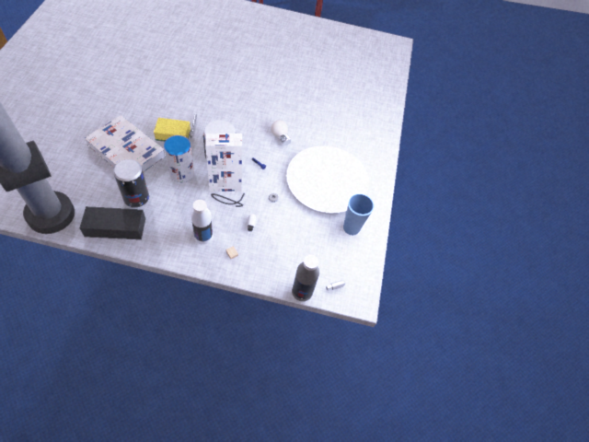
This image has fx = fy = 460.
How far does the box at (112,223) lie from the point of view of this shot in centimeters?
112 cm
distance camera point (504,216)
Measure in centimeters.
239 cm
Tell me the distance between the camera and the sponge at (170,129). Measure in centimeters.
130 cm
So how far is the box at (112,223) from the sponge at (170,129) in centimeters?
33 cm
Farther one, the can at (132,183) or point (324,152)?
Point (324,152)
